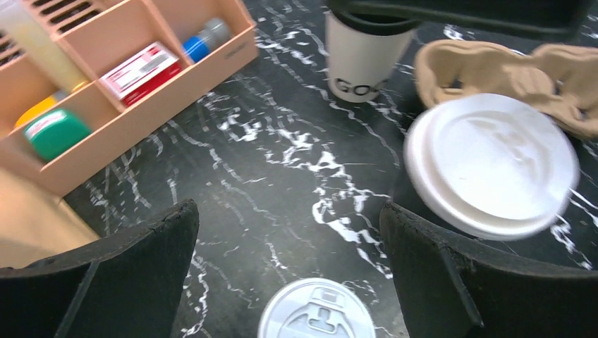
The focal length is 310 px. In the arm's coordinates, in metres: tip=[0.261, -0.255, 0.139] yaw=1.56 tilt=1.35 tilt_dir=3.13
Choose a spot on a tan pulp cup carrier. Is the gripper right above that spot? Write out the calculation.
Tan pulp cup carrier: pixel (546, 77)
Spot straight below the gripper: (288, 259)
Gap right in the picture ≈ 0.243 m
Gap up in the picture ≈ 0.159 m
Picture right, in the arm's axes = (cos(yaw), sin(yaw)) = (cos(1.56), sin(1.56)) = (0.011, 1.000)
Picture up, in the arm's axes = (-sin(yaw), cos(yaw)) = (-1.000, 0.011)
Move = gap right * picture right + gap up * picture up = 0.243 * (0.011, 1.000) + 0.159 * (-1.000, 0.011) = (-0.156, 0.245) m
Goal = tip + move = (0.261, -0.255) + (-0.156, 0.245) = (0.105, -0.010) m
Distance to move = sqrt((-0.156)^2 + 0.245^2) = 0.290 m
Lined up (within 0.02 m)? 0.290 >= 0.02, so no
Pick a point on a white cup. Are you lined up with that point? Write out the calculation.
White cup: pixel (368, 39)
Spot straight below the gripper: (288, 259)
Gap right in the picture ≈ 0.061 m
Gap up in the picture ≈ 0.153 m
Picture right, in the arm's axes = (cos(yaw), sin(yaw)) = (cos(1.56), sin(1.56)) = (0.011, 1.000)
Picture up, in the arm's axes = (-sin(yaw), cos(yaw)) = (-1.000, 0.011)
Move = gap right * picture right + gap up * picture up = 0.061 * (0.011, 1.000) + 0.153 * (-1.000, 0.011) = (-0.152, 0.063) m
Goal = tip + move = (0.261, -0.255) + (-0.152, 0.063) = (0.109, -0.192) m
Distance to move = sqrt((-0.152)^2 + 0.063^2) = 0.165 m
Lined up (within 0.02 m)? 0.165 >= 0.02, so no
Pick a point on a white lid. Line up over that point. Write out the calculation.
White lid: pixel (491, 158)
Spot straight below the gripper: (288, 259)
Gap right in the picture ≈ 0.114 m
Gap up in the picture ≈ 0.032 m
Picture right, in the arm's axes = (cos(yaw), sin(yaw)) = (cos(1.56), sin(1.56)) = (0.011, 1.000)
Picture up, in the arm's axes = (-sin(yaw), cos(yaw)) = (-1.000, 0.011)
Move = gap right * picture right + gap up * picture up = 0.114 * (0.011, 1.000) + 0.032 * (-1.000, 0.011) = (-0.031, 0.114) m
Goal = tip + move = (0.261, -0.255) + (-0.031, 0.114) = (0.230, -0.141) m
Distance to move = sqrt((-0.031)^2 + 0.114^2) = 0.118 m
Lined up already (within 0.02 m)? 0.118 >= 0.02, so no
